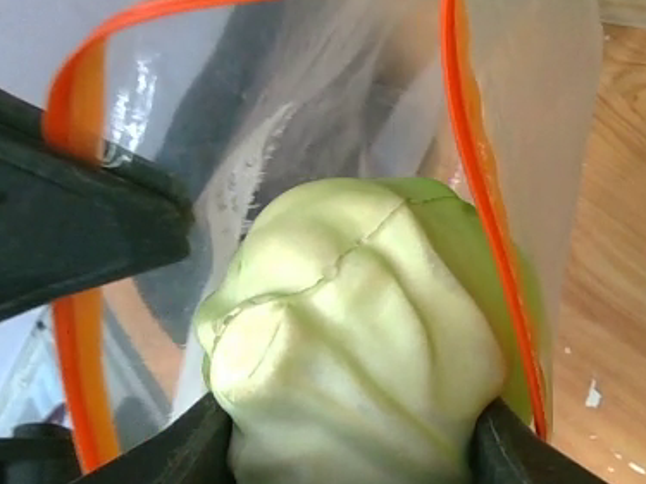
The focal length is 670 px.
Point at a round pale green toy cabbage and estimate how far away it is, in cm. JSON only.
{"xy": [355, 336], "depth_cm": 11.3}
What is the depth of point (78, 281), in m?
0.14
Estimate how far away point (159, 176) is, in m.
0.14
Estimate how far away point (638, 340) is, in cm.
34.1
